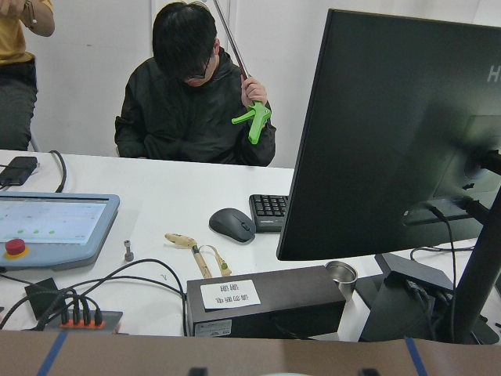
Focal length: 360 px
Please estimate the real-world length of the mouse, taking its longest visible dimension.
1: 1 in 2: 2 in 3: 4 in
3

